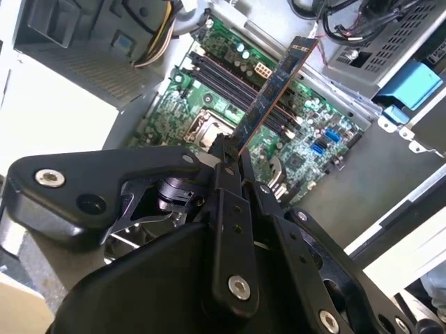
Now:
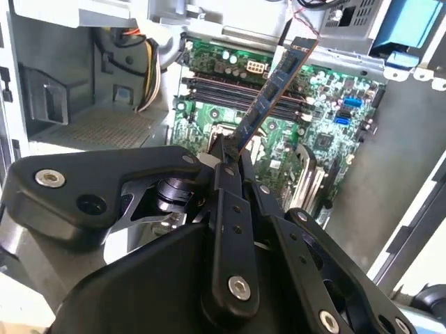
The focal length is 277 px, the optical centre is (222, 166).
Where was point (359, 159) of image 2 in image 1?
[319, 188]
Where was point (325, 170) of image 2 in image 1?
[287, 188]
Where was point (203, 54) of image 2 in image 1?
[219, 37]
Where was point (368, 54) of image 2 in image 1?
[371, 99]
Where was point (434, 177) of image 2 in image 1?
[381, 223]
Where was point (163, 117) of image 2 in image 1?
[157, 82]
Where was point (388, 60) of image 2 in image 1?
[385, 111]
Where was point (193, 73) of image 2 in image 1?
[203, 51]
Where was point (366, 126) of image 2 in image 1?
[336, 162]
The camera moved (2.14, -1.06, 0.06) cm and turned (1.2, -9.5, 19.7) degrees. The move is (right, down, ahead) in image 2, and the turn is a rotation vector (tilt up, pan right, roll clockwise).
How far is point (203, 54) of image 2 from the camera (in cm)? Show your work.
Match in image 1: (219, 37)
Lens distortion: small
With the camera's turn undone = (219, 37) rotated by (-1.2, 9.5, -19.7) degrees = (222, 45)
Parallax in x = 222 - 203 = 19 px
Pixels from centre = 222 - 222 = 0 px
Depth = (focal length * move right - pixels from centre * move ahead) / parallax = (277 * 2.14 - 0 * 0.06) / 19 = (592.78 - 0) / 19 = 592.78 / 19 = 31.2 cm
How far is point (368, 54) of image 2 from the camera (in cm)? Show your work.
Match in image 1: (371, 99)
Lens distortion: small
With the camera's turn undone = (371, 99) rotated by (-1.2, 9.5, -19.7) degrees = (399, 40)
Parallax in x = 399 - 368 = 31 px
Pixels from centre = 399 - 222 = 177 px
Depth = (focal length * move right - pixels from centre * move ahead) / parallax = (277 * 2.14 - 177 * 0.06) / 31 = (592.78 - 10.62) / 31 = 582.16 / 31 = 18.8 cm
